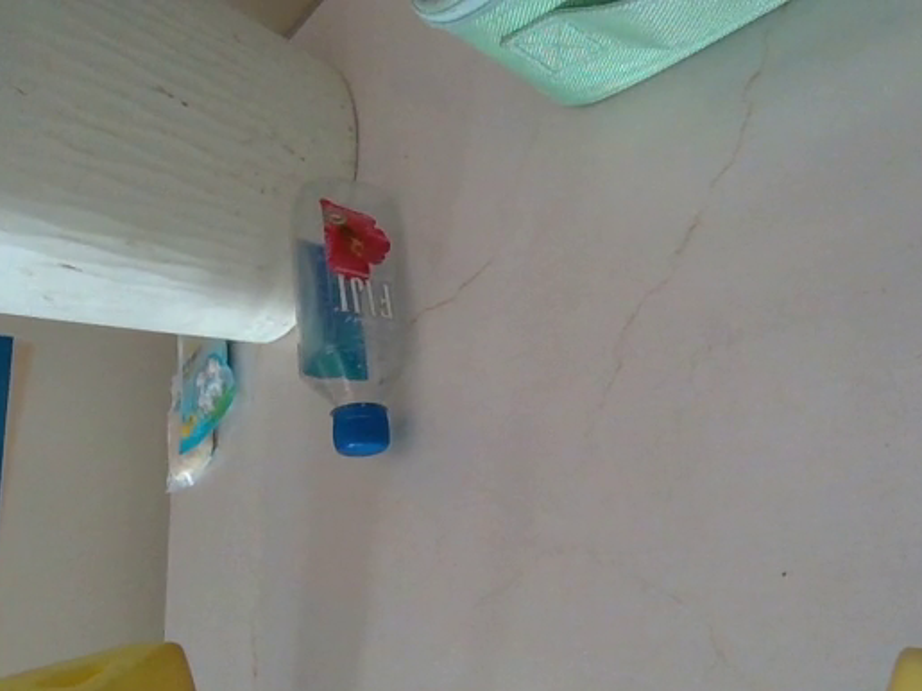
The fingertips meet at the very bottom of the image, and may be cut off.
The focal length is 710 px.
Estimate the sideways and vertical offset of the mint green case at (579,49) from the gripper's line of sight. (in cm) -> right 1.6 cm and up 8.2 cm
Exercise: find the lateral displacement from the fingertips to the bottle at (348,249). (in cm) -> left 10.7 cm
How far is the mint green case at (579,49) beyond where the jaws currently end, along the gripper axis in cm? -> 24.7 cm
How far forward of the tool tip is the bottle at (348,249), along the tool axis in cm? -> 33.0 cm
